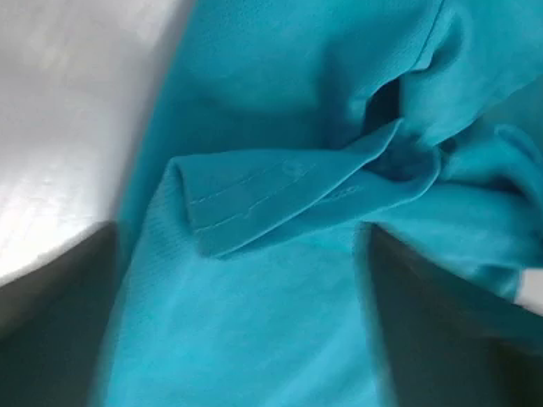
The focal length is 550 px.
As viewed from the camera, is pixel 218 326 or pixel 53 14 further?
pixel 218 326

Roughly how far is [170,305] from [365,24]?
0.382 ft

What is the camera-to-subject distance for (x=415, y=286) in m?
0.10

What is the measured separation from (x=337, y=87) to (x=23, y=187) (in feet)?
0.36

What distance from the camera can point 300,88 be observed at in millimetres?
189

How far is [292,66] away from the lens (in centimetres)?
18.3

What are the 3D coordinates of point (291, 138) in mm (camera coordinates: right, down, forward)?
(7, -23, 197)

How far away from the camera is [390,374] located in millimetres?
118

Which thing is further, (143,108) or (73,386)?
(143,108)

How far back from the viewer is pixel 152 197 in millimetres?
180

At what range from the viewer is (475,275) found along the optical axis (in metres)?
0.28

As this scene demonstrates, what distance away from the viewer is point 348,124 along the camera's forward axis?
0.20 metres

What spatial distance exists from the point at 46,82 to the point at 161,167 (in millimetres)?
44

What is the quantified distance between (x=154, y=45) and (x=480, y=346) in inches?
5.17

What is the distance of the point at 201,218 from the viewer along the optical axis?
0.545ft

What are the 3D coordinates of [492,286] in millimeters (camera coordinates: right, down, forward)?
(115, 43, 294)

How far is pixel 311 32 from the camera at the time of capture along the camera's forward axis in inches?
7.08

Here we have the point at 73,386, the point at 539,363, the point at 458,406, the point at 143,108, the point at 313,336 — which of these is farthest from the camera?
the point at 313,336

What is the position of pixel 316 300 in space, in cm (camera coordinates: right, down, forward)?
(1.8, 4.0, 23.1)

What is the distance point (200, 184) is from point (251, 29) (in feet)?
0.17

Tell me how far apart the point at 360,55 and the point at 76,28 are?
0.309ft

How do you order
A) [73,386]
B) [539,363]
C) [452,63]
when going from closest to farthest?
[539,363] < [73,386] < [452,63]

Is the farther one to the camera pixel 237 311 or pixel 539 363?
pixel 237 311
